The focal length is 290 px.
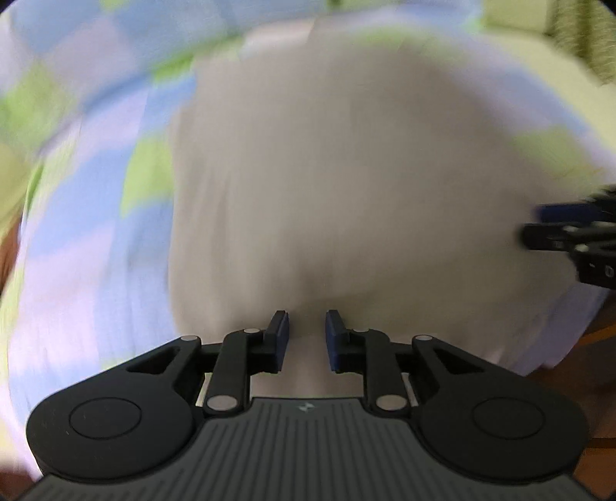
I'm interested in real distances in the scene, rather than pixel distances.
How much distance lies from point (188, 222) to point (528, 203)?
11.64 inches

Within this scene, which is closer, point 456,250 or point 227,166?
point 456,250

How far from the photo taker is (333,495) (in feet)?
0.118

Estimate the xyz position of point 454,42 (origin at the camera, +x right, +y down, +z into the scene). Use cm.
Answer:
(24.2, -35.0, 34.1)

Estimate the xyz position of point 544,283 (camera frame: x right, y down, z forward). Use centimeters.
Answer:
(18.5, 2.5, 17.0)

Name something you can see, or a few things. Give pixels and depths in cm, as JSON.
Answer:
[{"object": "beige garment", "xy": [347, 174], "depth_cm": 22.7}]

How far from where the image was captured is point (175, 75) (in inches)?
15.32

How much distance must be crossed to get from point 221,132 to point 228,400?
11.16 inches

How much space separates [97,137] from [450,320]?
52.9 centimetres

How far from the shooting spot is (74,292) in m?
0.207

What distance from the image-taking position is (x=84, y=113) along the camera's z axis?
403mm

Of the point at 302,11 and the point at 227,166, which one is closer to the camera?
the point at 227,166

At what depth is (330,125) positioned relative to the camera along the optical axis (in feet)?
0.847

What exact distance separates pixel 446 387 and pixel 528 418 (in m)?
0.024

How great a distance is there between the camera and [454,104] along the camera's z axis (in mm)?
261

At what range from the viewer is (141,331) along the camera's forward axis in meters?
0.184

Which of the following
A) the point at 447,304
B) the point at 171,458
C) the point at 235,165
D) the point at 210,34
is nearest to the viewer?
the point at 171,458

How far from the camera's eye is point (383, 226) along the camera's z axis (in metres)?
0.202
